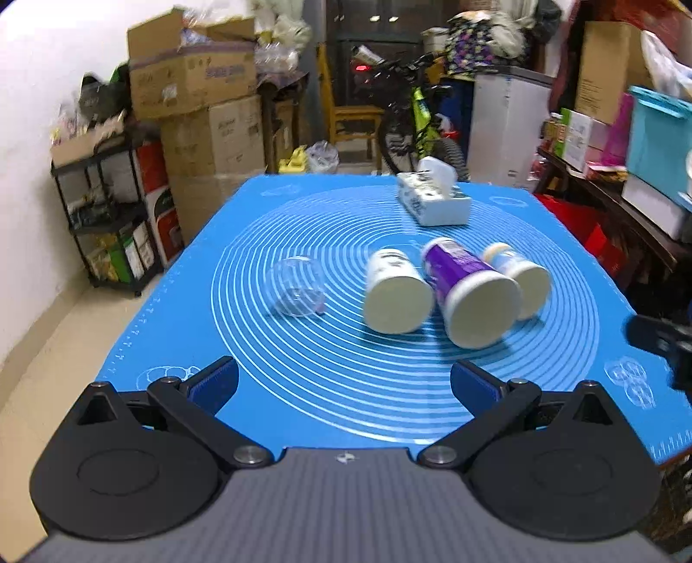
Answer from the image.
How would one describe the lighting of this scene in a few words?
Bright and fairly even

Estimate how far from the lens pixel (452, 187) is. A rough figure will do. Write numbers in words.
forty-eight centimetres

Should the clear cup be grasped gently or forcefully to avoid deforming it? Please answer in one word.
Gently

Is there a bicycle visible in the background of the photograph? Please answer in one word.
Yes

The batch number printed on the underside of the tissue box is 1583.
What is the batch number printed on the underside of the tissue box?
The batch number on the underside of the tissue box is 1583.

